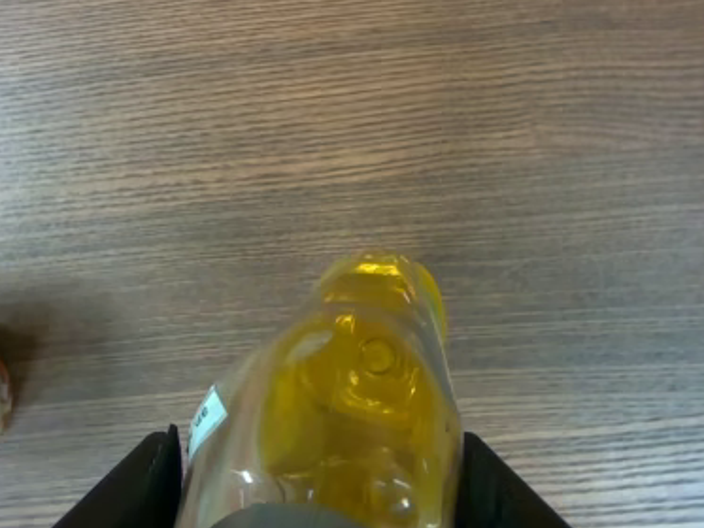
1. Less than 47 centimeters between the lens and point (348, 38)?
Yep
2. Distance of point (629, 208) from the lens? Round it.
26 centimeters
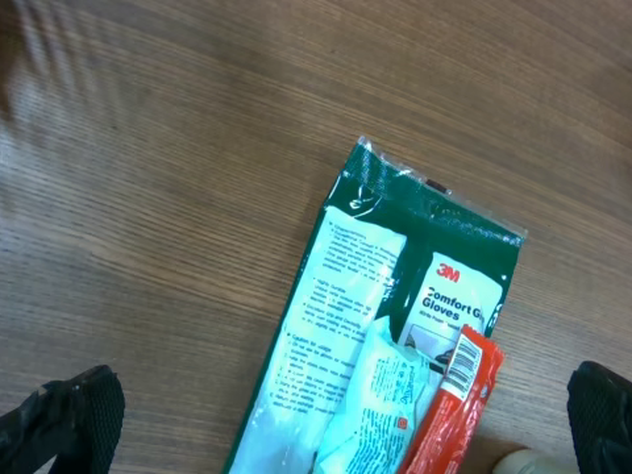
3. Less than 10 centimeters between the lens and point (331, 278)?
Nope
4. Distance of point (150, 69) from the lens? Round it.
25 centimeters
